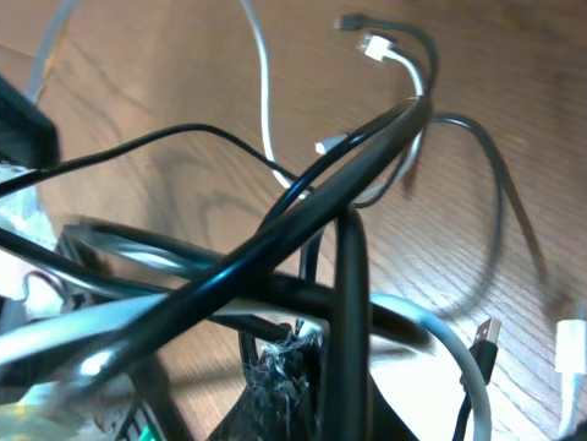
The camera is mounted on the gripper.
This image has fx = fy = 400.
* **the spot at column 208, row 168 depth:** 383 millimeters
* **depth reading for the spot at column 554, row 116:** 195 millimeters
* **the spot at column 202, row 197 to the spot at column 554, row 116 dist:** 291 millimeters
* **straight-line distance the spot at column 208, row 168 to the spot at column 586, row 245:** 304 millimeters
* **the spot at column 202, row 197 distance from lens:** 385 millimeters
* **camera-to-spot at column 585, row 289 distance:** 178 millimeters
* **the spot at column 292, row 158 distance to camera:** 311 millimeters
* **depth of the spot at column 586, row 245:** 180 millimeters
